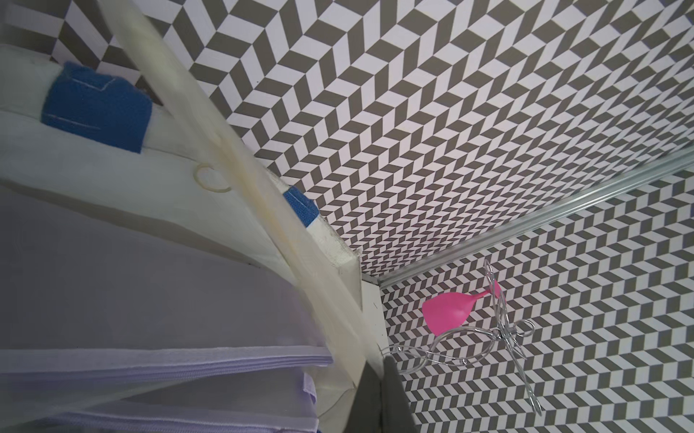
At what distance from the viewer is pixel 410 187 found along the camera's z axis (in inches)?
18.48

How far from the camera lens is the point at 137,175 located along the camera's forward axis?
16.7cm

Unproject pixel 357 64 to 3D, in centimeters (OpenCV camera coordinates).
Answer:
(-0.2, -16.9, 27.3)

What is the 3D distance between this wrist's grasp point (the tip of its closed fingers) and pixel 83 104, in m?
0.187

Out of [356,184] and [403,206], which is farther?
[403,206]

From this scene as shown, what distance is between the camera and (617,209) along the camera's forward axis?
0.566 m

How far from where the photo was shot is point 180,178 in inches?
7.30

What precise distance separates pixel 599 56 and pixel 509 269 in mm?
484

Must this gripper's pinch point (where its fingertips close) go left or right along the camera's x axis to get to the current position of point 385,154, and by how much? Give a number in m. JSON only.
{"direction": "right", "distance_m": 0.042}

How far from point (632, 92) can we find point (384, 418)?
1.880 ft

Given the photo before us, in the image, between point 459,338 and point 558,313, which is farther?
point 459,338

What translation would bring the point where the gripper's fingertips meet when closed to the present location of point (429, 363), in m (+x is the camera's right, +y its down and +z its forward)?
(0.207, 0.338, 0.631)

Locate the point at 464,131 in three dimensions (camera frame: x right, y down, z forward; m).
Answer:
(0.162, -0.136, 0.376)

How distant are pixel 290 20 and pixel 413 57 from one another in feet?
0.445

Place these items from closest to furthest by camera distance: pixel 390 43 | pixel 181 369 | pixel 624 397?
pixel 181 369
pixel 390 43
pixel 624 397

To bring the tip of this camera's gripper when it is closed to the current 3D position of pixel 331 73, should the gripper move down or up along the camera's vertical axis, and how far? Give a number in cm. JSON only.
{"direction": "up", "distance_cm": 21.3}

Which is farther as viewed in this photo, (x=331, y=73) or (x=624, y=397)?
(x=624, y=397)

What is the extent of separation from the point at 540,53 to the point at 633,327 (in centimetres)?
57.4

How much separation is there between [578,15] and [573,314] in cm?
57.3

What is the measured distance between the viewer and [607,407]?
50.0cm

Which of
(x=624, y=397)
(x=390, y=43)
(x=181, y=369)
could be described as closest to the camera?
(x=181, y=369)

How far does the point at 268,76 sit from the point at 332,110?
3.26 inches

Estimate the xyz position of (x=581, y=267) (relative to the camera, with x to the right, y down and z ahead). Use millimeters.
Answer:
(528, 94, 578)

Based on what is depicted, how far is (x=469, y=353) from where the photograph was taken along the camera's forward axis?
0.675 metres

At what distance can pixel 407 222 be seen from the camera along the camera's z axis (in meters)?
0.573

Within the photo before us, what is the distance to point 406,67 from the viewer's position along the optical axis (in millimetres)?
285

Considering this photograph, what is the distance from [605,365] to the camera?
1.693 feet
